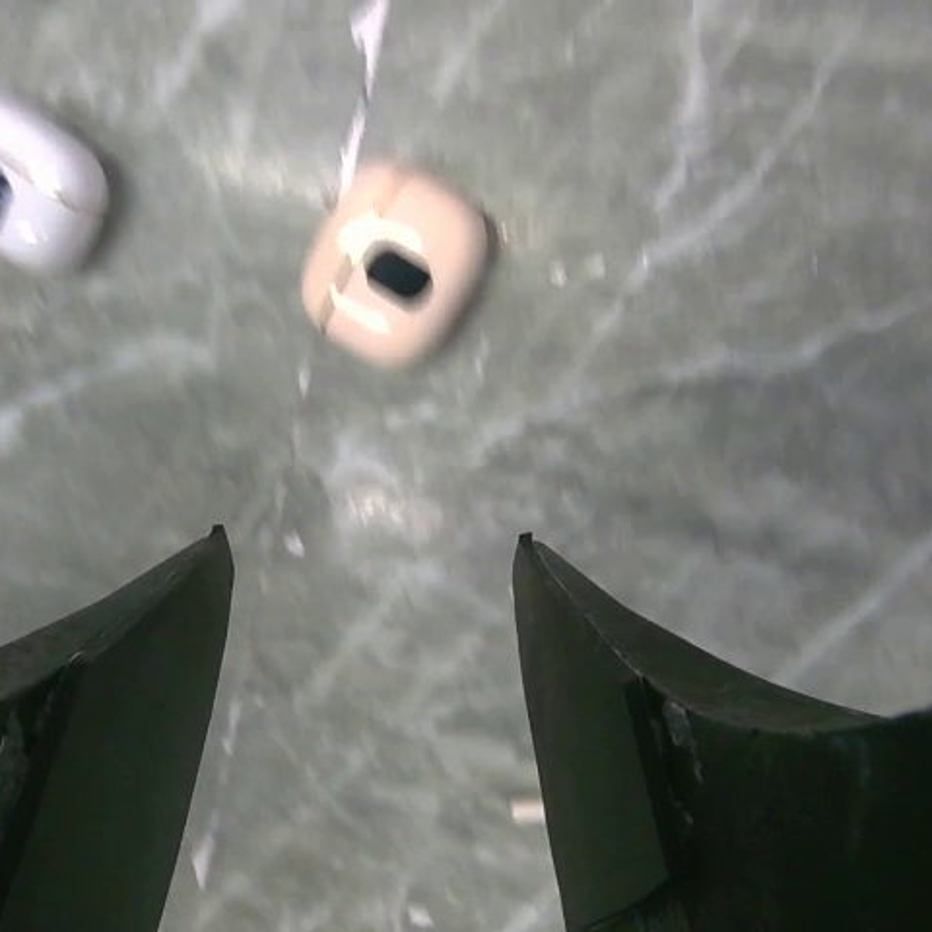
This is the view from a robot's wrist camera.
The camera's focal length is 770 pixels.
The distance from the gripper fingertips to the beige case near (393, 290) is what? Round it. Approx. 9 centimetres
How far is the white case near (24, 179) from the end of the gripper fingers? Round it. Approx. 17 centimetres
